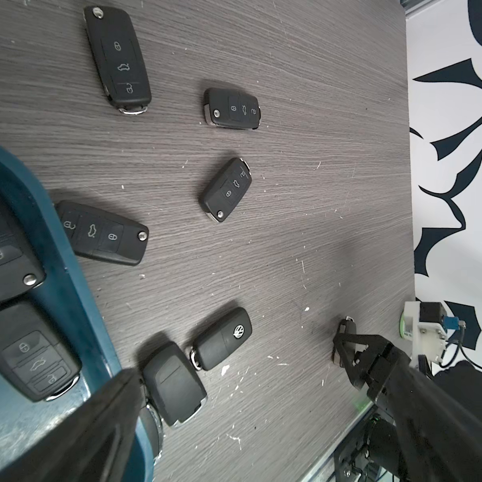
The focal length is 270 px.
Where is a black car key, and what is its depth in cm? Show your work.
Pixel: (112, 35)
Opposite edges: (96, 65), (141, 52)
Span in pixels = √((141 - 96)² + (65 - 52)²) = 47 px
Actual span ≈ 3.5 cm
Distance from the camera = focal length × actual span / span in pixels = 270 × 3.5 / 47 = 20.1 cm
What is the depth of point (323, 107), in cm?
40.0
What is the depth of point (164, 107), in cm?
24.3
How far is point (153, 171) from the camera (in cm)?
23.7
